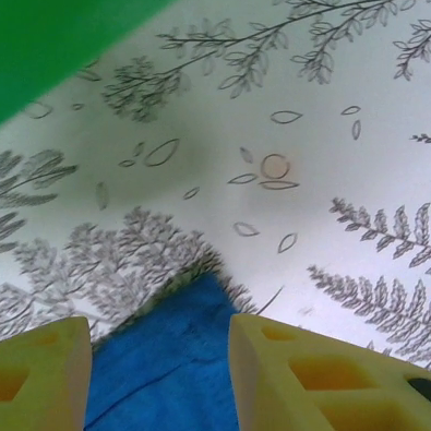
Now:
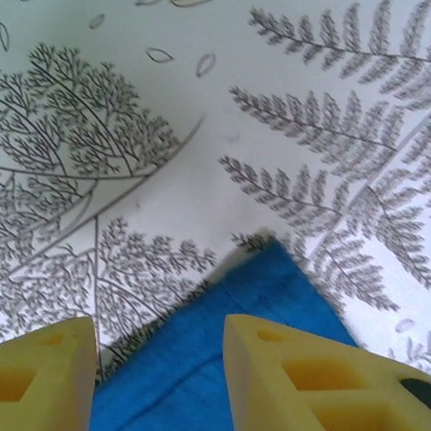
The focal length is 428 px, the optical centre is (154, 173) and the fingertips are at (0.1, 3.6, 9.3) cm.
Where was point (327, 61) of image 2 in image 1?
[399, 251]
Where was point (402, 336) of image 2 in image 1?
out of view
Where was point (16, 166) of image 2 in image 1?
[100, 315]
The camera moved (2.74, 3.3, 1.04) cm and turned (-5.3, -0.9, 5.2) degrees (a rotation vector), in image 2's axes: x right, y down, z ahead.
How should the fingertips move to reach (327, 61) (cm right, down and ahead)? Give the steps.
Same point in image 1: (399, 251)
Lens distortion: small
Without the rotation = (399, 251) rotated by (5.3, 0.9, -5.2) degrees = (410, 189)
Parallax in y = 189 - 61 = 128 px
Pixels from centre = 189 - 173 = 16 px
Depth = (focal length * move down - pixels from centre * move ahead) / parallax = (428 * 3.3 - 16 * 1.04) / 128 = (1412.4 - 16.64) / 128 = 1395.76 / 128 = 10.9 cm
Right of the camera = (x - centre x) * depth / focal length = (327 - 154) * 10.9 / 428 = 4.4 cm
Down from the camera = (y - centre y) * depth / focal length = (61 - 173) * 10.9 / 428 = -2.9 cm
Offset = (right, down, depth) - fingertips = (4.4, -2.9, 10.9) - (0.1, 3.6, 9.3) = (4.3, -6.5, 1.6) cm
Would the fingertips close on that exact spot? no
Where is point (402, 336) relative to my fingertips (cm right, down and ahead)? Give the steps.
Same point in image 1: out of view, so can't triangulate
Estimated depth: about 11.4 cm
Right of the camera = (x - centre x) * depth / focal length = (402 - 154) * 11.4 / 428 = 6.6 cm
Down from the camera = (y - centre y) * depth / focal length = (336 - 173) * 11.4 / 428 = 4.3 cm
Offset = (right, down, depth) - fingertips = (6.6, 4.3, 11.4) - (0.1, 3.6, 9.3) = (6.5, 0.7, 2.1) cm
Would the fingertips close on that exact spot? no
